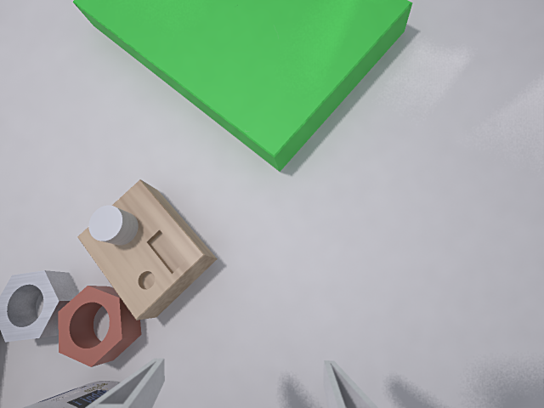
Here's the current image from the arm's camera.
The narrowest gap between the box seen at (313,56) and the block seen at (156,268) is 6 cm.
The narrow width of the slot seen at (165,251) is 1 cm.
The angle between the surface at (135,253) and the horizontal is 0 degrees.
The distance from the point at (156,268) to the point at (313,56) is 16 cm.
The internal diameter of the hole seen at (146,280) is 1 cm.
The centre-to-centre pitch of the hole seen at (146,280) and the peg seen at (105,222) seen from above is 4 cm.
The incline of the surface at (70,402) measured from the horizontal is 90 degrees.
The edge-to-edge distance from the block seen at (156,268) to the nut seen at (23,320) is 3 cm.
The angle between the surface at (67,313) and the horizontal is 1 degree.
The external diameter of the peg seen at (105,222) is 2 cm.
